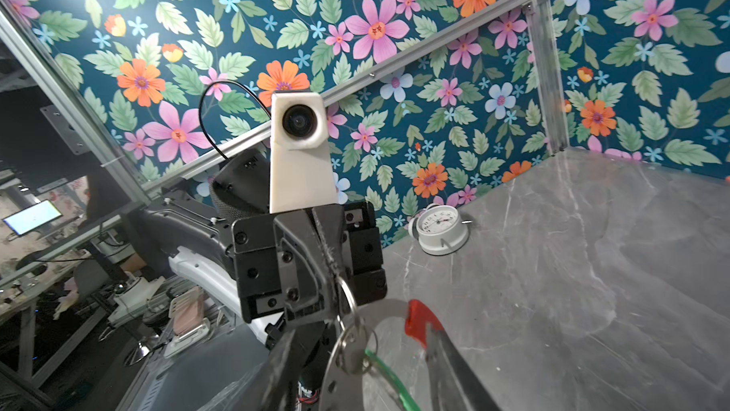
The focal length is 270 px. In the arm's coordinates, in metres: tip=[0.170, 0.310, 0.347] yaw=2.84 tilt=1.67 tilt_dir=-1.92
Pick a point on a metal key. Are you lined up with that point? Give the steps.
Metal key: at (350, 353)
Going straight down, the gripper lands: below the picture
Gap right in the picture: about -0.008 m
Gap up in the picture: about 0.007 m
Picture right, in the arm's axes = (cos(yaw), sin(yaw)) = (cos(2.84), sin(2.84)) = (-0.955, 0.297)
Picture up, in the arm's axes = (-sin(yaw), cos(yaw)) = (-0.297, -0.955)
Move = gap right * picture right + gap up * picture up = -0.008 * (-0.955, 0.297) + 0.007 * (-0.297, -0.955) = (0.006, -0.009) m
New position = tip + move = (0.170, 0.310) + (0.006, -0.009) = (0.176, 0.301) m
Length of the move = sqrt(0.006^2 + (-0.009)^2) = 0.011 m
Lined up (within 0.02 m)? 0.011 < 0.02, so yes
